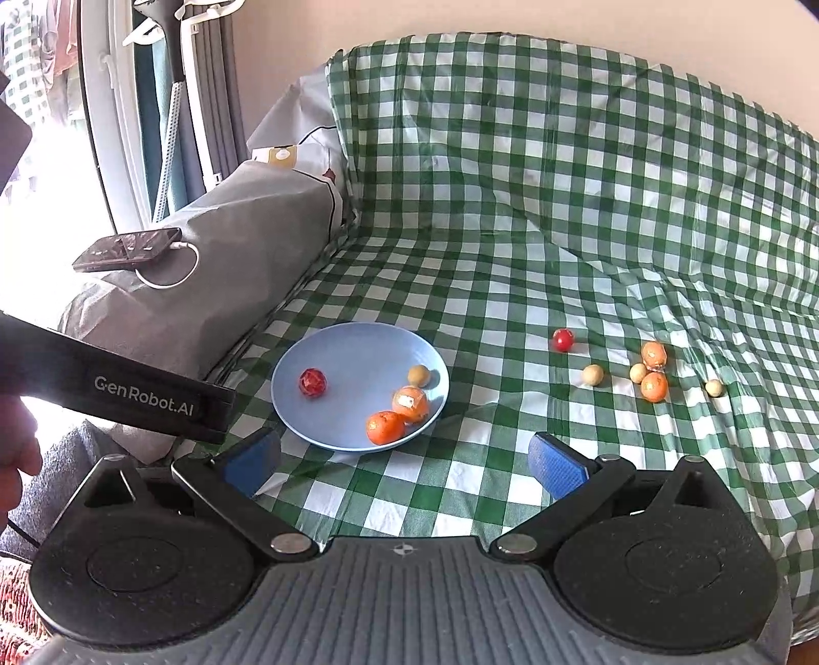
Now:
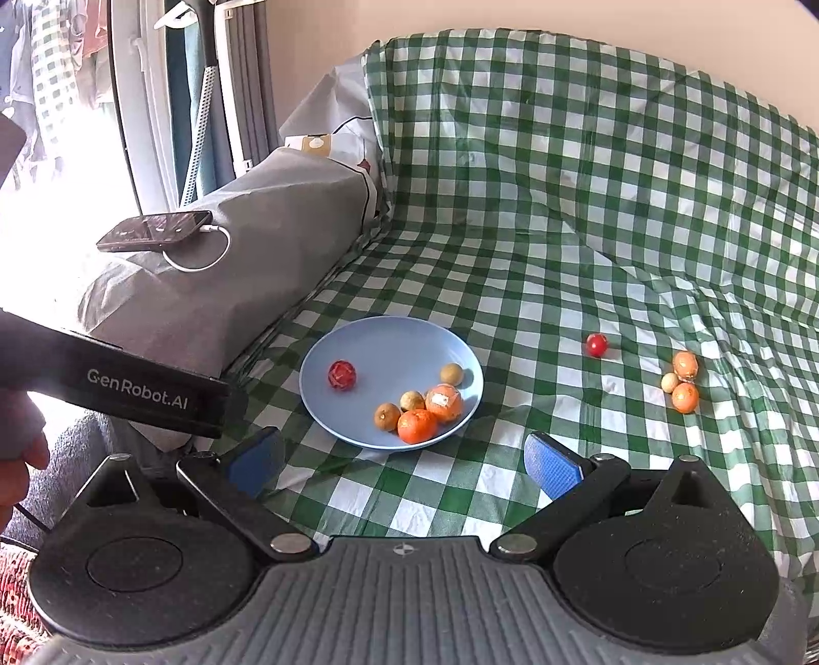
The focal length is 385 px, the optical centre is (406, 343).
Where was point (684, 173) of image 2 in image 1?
[648, 166]
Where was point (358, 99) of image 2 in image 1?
[322, 109]
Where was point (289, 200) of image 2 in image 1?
[255, 213]
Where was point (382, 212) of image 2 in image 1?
[349, 220]
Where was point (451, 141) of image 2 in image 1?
[414, 146]
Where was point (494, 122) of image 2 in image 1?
[456, 125]
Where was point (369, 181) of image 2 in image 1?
[335, 190]
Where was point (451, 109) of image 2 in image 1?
[413, 115]
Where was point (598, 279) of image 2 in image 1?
[564, 275]
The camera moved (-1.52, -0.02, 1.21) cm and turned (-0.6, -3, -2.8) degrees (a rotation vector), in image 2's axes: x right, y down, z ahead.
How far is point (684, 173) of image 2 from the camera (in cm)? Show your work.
Same point in image 1: (648, 166)
Lens distortion: too large to triangulate
Depth by eye ~ 52.7 cm
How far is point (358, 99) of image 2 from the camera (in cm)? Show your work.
Same point in image 1: (322, 109)
Lens distortion: too large to triangulate
Depth by eye ~ 68.6 cm
